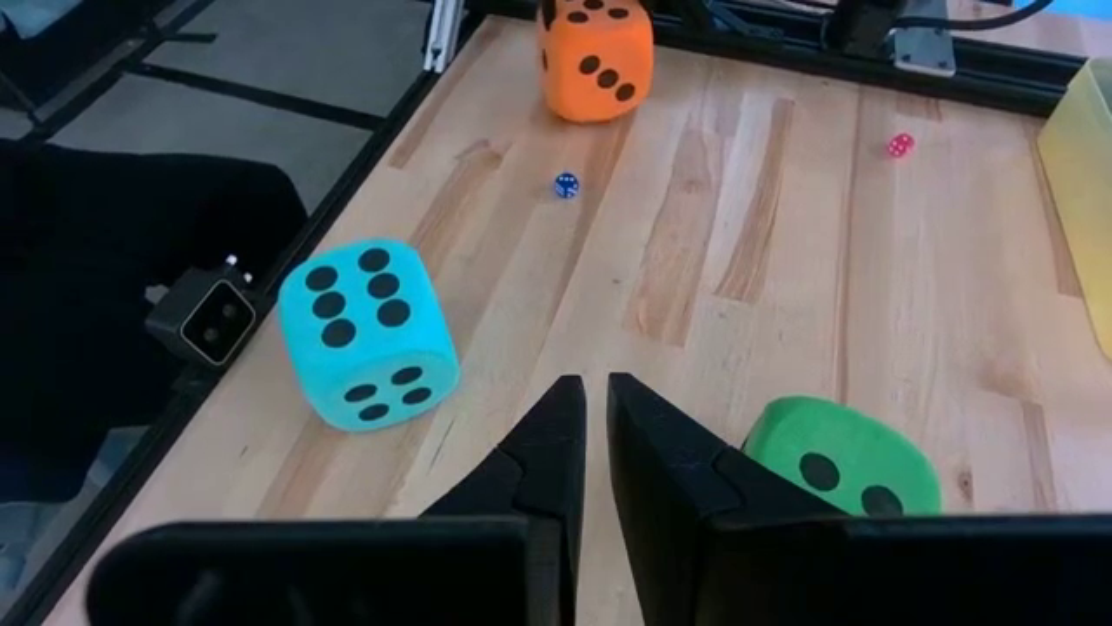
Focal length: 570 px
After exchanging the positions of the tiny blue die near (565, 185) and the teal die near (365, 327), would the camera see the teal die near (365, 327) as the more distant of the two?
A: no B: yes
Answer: B: yes
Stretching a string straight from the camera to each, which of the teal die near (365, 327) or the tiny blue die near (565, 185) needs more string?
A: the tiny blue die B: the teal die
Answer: A: the tiny blue die
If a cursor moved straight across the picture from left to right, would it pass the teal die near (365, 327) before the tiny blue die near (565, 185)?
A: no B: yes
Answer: B: yes
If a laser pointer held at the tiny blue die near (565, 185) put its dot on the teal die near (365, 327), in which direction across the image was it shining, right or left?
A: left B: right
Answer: A: left
